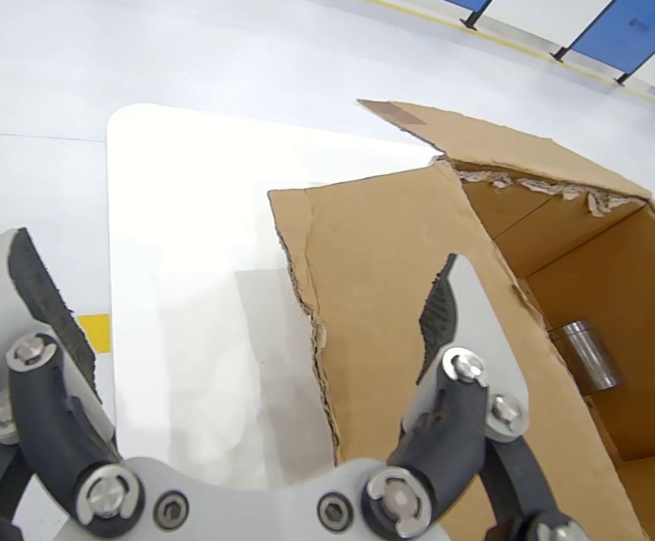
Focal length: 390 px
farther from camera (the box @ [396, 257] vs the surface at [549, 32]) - the surface at [549, 32]
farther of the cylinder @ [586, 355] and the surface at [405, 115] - the cylinder @ [586, 355]
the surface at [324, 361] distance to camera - 7.8 in
